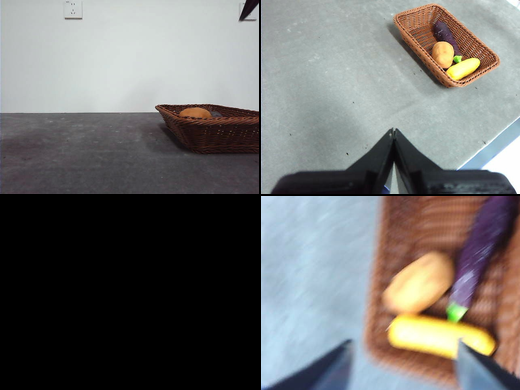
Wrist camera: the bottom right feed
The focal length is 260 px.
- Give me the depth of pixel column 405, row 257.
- around 373 millimetres
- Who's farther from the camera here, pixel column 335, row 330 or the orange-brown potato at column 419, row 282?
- pixel column 335, row 330
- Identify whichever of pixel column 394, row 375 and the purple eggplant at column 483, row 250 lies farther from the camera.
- pixel column 394, row 375
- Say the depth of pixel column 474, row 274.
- around 302 millimetres
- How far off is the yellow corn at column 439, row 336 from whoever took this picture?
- around 309 millimetres
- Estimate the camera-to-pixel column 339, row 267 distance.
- around 466 millimetres
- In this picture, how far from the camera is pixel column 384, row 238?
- around 347 millimetres
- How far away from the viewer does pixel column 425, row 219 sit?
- around 377 millimetres
